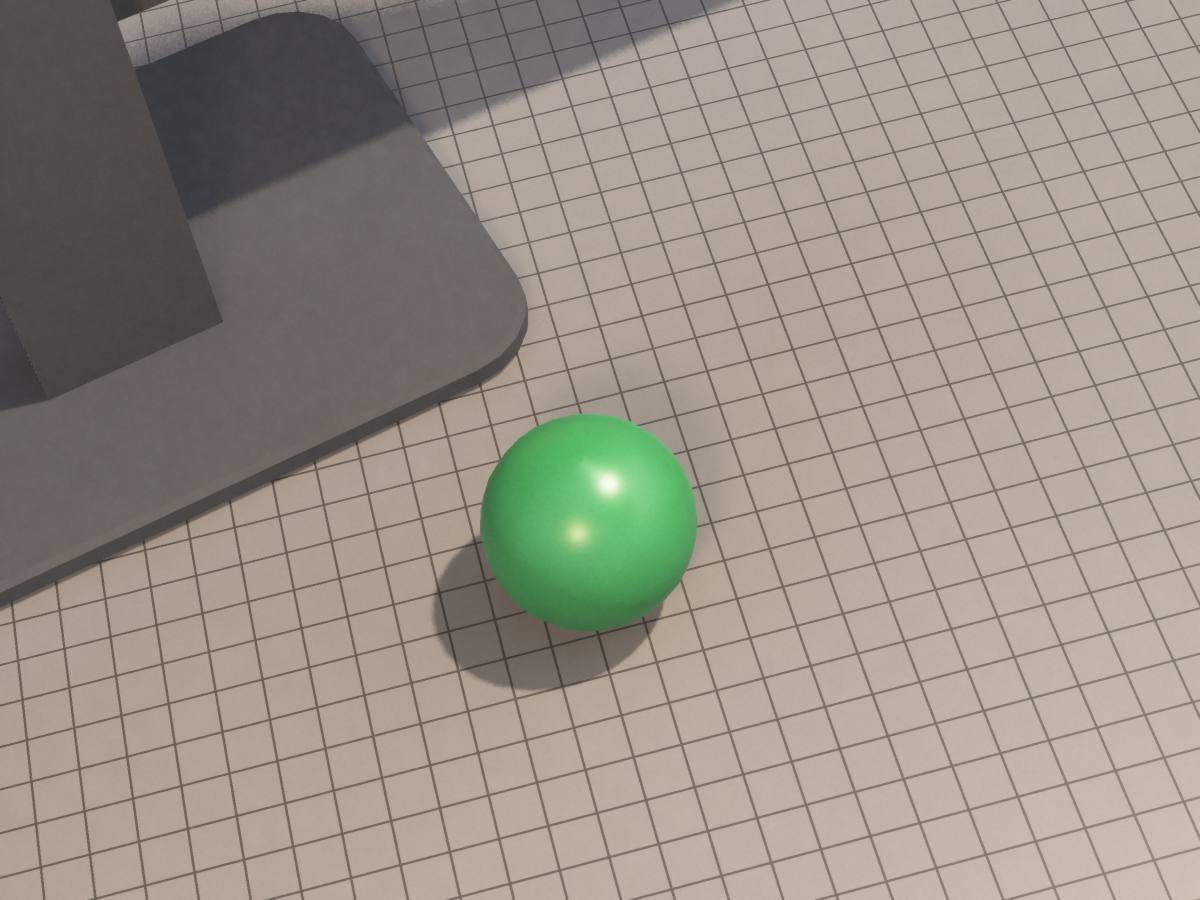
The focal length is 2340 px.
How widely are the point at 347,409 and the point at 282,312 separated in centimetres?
4.3

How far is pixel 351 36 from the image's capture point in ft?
2.47

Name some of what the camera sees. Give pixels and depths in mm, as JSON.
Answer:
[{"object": "ball", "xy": [588, 522], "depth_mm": 582}]

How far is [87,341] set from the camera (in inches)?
26.21

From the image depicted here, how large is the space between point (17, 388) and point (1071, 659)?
0.31 m

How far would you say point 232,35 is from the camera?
0.76m

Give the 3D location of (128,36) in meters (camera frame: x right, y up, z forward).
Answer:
(-0.157, 0.137, 0.777)

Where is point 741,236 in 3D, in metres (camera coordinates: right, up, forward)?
(0.042, 0.064, 0.701)

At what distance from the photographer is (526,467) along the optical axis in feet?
1.94

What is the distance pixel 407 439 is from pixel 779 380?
108mm

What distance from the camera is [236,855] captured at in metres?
0.59

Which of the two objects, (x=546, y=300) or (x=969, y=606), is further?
(x=546, y=300)

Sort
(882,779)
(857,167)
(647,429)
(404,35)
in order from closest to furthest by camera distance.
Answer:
(882,779), (647,429), (857,167), (404,35)

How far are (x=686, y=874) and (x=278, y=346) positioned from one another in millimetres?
203

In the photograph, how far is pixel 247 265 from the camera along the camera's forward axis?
0.70 meters

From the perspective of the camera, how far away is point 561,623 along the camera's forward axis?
23.68 inches

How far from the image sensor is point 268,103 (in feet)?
2.42

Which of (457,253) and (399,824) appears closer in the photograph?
(399,824)
